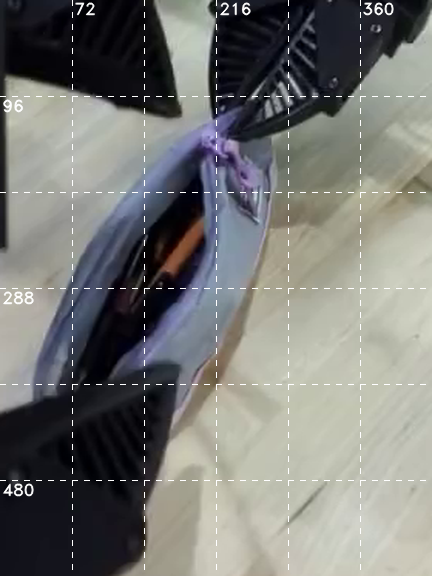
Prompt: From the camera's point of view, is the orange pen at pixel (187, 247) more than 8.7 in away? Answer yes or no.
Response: yes

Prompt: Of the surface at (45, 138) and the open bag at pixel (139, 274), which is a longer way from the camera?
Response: surface at (45, 138)

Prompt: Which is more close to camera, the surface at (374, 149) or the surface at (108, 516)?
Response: surface at (108, 516)

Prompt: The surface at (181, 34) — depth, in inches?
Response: 18.6

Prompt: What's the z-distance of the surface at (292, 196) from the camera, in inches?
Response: 15.6

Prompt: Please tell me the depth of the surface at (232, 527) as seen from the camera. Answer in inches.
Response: 12.4

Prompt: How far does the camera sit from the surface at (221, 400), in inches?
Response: 13.4

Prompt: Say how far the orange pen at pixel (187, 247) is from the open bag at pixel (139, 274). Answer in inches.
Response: 1.1

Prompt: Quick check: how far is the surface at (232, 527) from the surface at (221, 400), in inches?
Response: 2.6

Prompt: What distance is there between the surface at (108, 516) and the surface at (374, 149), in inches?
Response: 13.5

